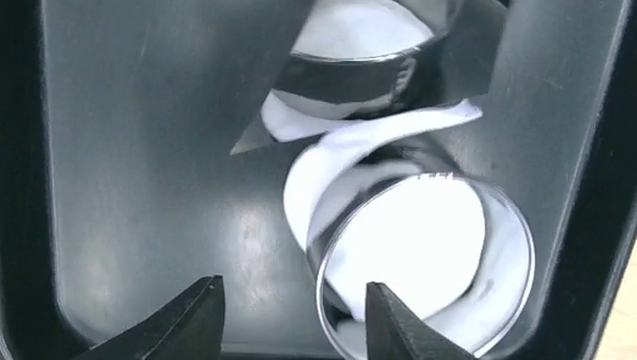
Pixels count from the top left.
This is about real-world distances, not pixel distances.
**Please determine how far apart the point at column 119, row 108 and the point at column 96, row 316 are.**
around 8.8 cm

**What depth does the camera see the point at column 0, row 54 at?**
around 16.8 cm

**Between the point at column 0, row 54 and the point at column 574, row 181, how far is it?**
around 21.7 cm

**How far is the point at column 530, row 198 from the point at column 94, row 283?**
around 18.2 cm

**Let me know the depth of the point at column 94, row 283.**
around 20.9 cm

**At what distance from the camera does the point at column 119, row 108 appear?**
around 19.0 cm

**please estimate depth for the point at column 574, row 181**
around 21.5 cm

